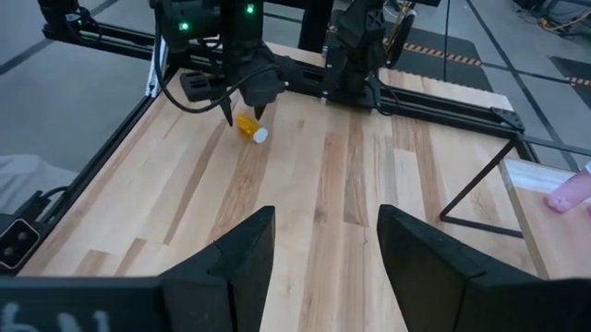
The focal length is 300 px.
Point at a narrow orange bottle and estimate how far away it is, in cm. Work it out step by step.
Position in the image: (247, 124)
Opposite edges: (236, 115), (265, 139)
Apparent size = √((265 - 236)² + (139 - 115)²) = 38 px
Real size ≈ 6.6 cm
Distance = focal length · real size / apparent size = 300 · 6.6 / 38 = 52.1 cm
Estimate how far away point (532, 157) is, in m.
0.584
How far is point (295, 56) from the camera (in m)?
0.722
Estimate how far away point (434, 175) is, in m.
0.535
